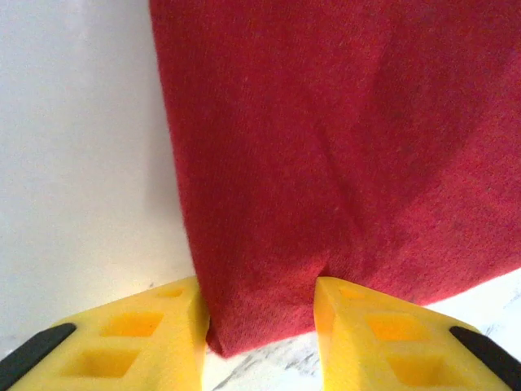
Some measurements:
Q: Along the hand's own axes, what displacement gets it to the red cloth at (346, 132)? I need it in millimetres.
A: Right by 26 mm, then up by 40 mm, then forward by 28 mm
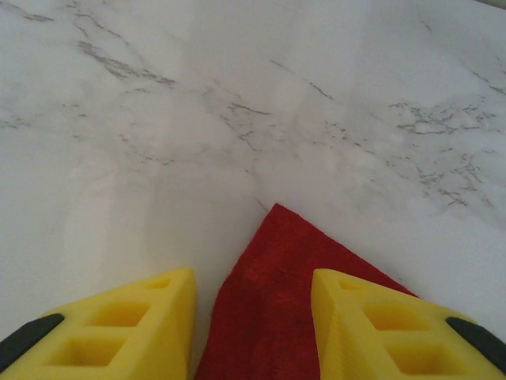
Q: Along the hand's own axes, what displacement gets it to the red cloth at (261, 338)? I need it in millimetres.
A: Right by 2 mm, then down by 16 mm, then back by 7 mm
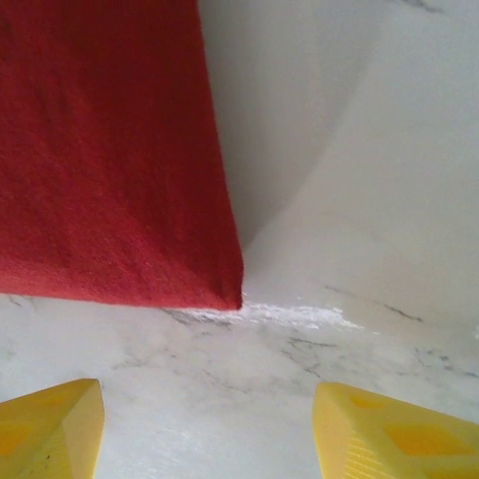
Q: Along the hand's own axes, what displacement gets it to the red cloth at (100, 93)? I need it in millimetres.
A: Left by 27 mm, then up by 65 mm, then forward by 34 mm
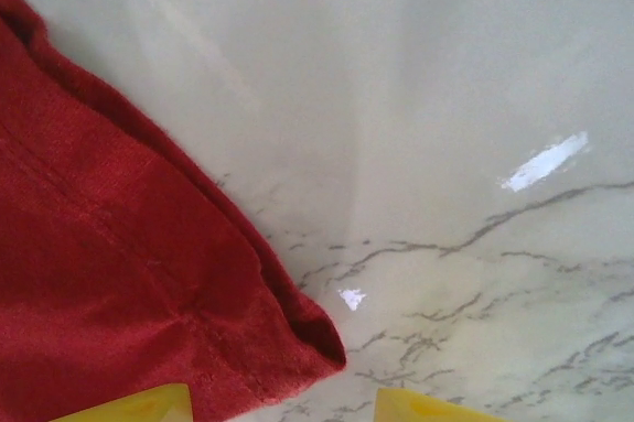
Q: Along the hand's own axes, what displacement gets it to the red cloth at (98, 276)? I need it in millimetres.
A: Left by 47 mm, then up by 18 mm, then forward by 25 mm
